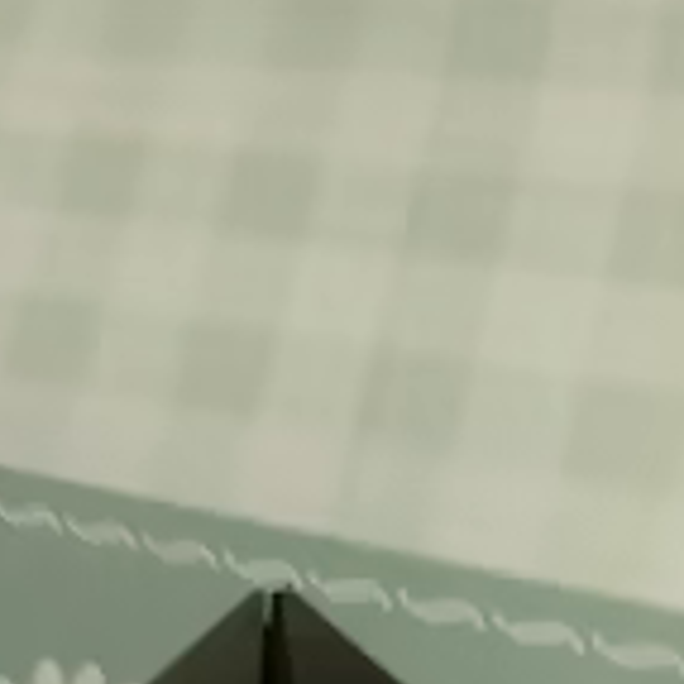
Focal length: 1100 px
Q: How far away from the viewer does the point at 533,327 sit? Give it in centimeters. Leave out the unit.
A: 42.1
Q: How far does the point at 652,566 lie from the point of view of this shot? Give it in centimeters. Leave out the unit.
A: 39.7
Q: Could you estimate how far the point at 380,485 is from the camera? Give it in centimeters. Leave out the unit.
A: 43.1
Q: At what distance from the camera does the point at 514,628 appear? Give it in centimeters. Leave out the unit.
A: 40.7
